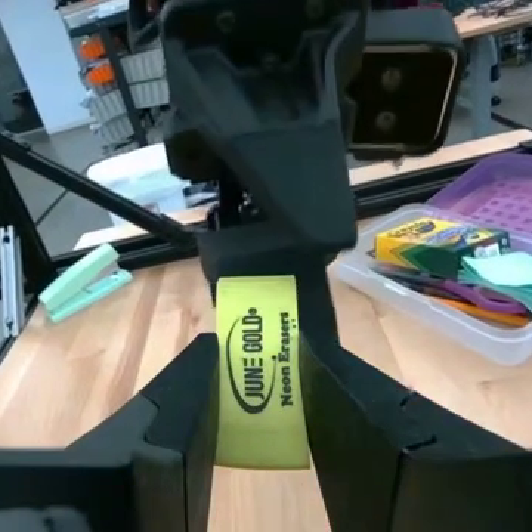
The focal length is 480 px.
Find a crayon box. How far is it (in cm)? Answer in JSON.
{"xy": [439, 238], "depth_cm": 44.1}
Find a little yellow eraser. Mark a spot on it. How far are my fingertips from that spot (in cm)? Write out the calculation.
Where the fingertips would meet: at (255, 350), depth ~ 10.9 cm
Little yellow eraser: at (254, 371), depth ~ 10.5 cm
Forward = object depth - fingertip depth = 10.5 - 10.9 = -0.4 cm
Right of the fingertips ~ 0.0 cm
Down from the fingertips ~ 0.4 cm
Total distance = sqrt(forward**2 + right**2 + down**2) = sqrt((-0.4)**2 + 0.0**2 + 0.4**2) = 0.6 cm
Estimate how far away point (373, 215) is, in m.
0.61
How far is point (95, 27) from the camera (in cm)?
239.4
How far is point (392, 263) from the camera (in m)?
0.47
